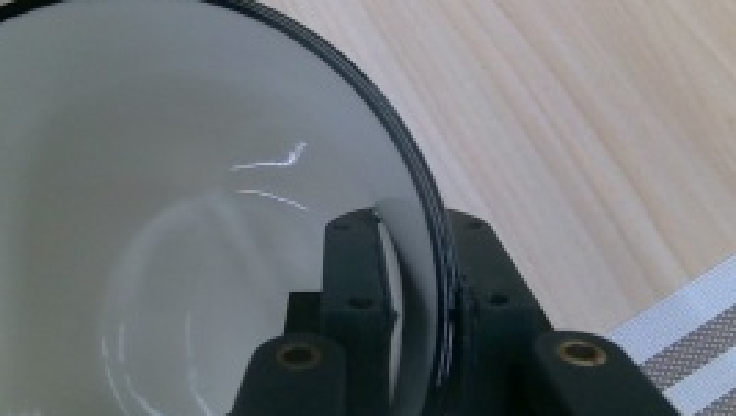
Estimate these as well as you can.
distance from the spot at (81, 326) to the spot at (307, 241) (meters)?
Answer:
roughly 0.06 meters
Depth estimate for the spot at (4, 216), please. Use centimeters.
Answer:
It's 12 centimeters away.
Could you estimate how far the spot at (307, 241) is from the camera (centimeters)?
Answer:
The depth is 16 centimeters.
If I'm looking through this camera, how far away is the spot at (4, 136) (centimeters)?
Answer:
That's 11 centimeters.
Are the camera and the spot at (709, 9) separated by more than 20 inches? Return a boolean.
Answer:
False
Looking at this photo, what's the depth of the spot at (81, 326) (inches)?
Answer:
6 inches, roughly.
